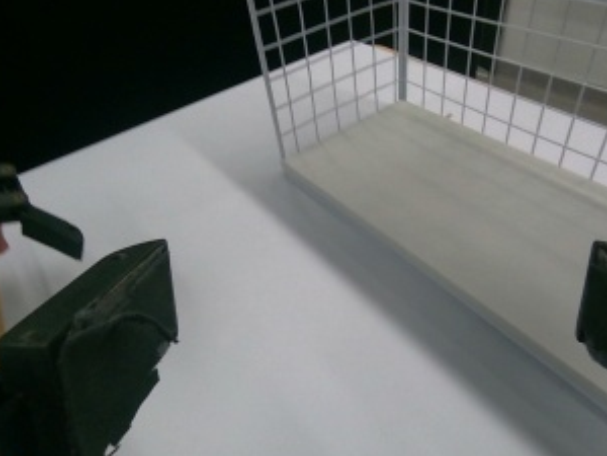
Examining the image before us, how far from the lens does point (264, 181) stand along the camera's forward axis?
1.335ft

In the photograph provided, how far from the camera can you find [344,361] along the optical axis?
263mm

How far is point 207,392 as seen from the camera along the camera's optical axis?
0.265 metres

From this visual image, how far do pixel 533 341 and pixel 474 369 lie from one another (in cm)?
3.6

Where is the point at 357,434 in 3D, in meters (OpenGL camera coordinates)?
(0.029, -0.110, -0.231)

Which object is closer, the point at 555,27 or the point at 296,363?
the point at 296,363

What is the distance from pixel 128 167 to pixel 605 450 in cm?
44.5

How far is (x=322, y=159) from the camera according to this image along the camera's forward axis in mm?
392

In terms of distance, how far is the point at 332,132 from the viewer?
44.4 cm

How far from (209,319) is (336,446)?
12.2 cm

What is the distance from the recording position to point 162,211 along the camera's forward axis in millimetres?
396

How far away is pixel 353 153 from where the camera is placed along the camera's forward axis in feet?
1.289

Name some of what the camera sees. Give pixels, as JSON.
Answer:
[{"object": "basket", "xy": [332, 82]}]

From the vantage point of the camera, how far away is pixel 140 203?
409 millimetres

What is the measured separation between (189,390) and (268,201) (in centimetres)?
17.1

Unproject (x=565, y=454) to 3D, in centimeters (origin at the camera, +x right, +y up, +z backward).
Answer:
(12.9, -11.2, -20.4)

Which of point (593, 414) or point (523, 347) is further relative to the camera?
point (523, 347)

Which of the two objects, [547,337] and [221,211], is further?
[221,211]
